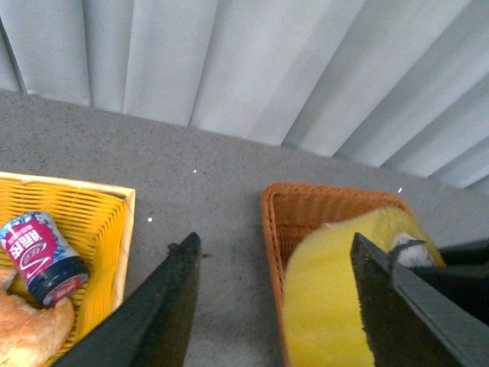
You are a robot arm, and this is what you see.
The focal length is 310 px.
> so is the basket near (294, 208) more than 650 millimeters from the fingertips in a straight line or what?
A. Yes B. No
B.
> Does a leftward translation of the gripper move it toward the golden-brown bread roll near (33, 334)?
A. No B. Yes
B.
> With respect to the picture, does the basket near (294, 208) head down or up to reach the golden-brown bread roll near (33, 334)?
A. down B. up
A.
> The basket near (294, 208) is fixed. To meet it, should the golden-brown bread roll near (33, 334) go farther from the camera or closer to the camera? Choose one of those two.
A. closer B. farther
B.
